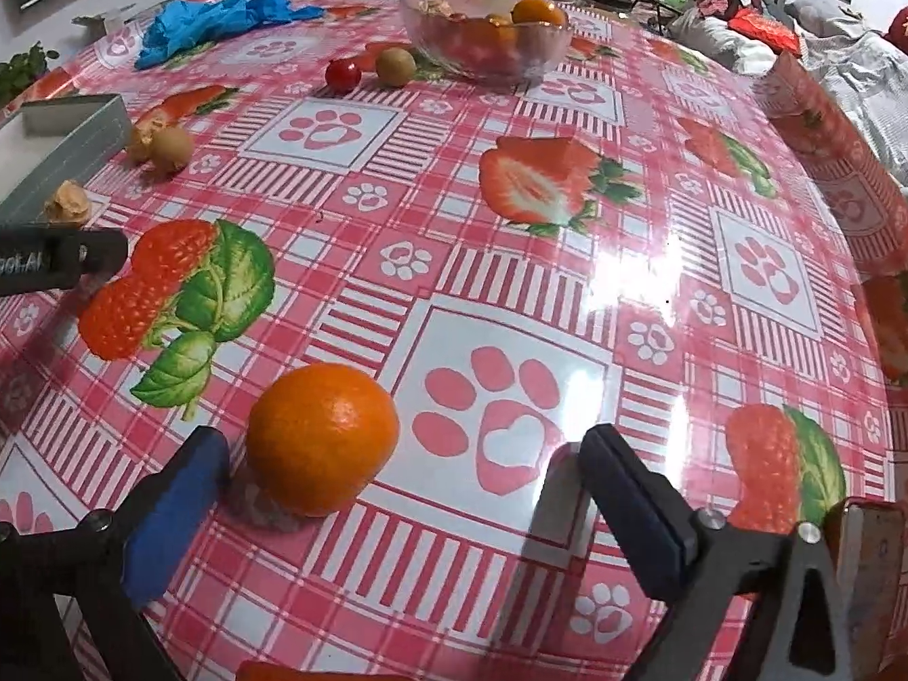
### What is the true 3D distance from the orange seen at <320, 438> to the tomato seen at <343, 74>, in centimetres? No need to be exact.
22

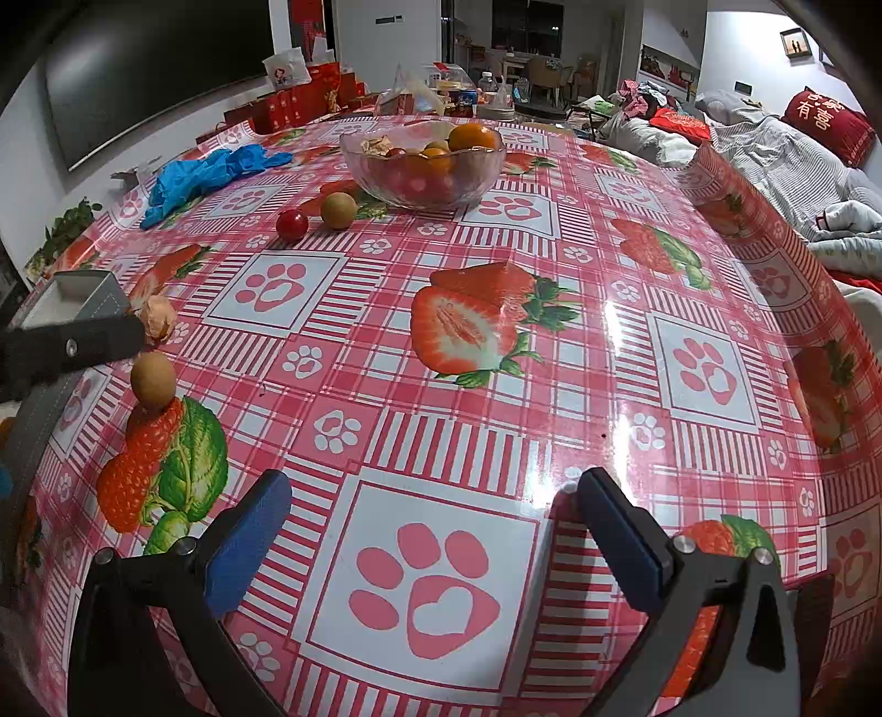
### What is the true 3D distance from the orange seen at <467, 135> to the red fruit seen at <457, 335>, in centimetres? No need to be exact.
18

